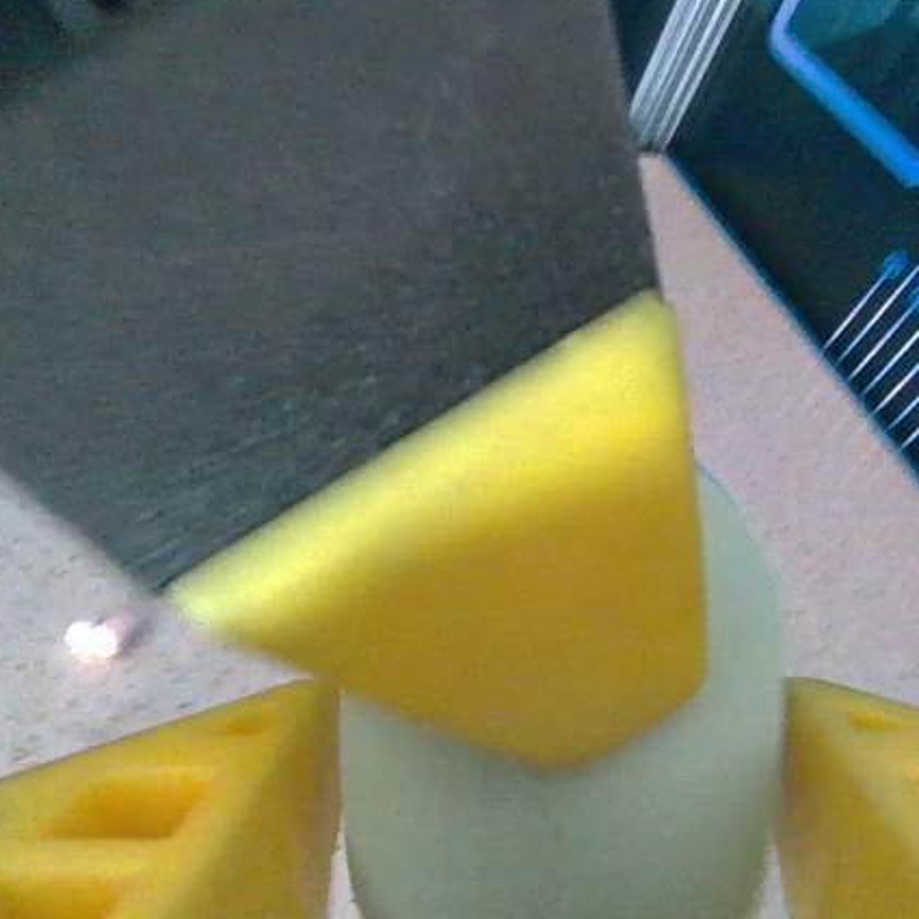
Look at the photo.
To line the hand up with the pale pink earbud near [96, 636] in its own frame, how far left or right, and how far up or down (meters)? Go 0.186 m to the left and 0.166 m down.
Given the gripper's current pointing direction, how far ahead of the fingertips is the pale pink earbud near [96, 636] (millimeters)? Around 200 mm to go.
